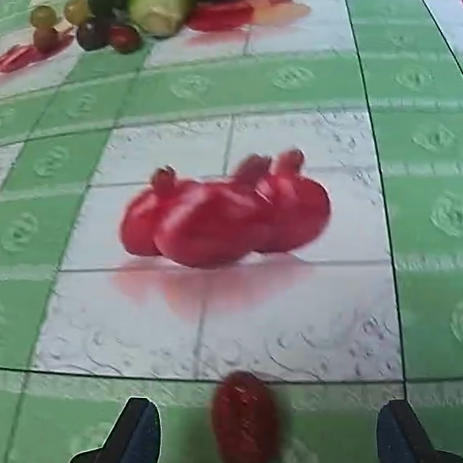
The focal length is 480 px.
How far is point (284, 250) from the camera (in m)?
0.180
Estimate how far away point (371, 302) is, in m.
0.162
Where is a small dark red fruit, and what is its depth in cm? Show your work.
Pixel: (244, 430)
Opposite edges: (210, 421), (283, 421)
Size in pixels = 283 - 210 = 73 px
Real size ≈ 2.2 cm
Depth = focal length · real size / size in pixels = 480 · 2.2 / 73 = 14.5 cm
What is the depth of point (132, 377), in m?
0.159
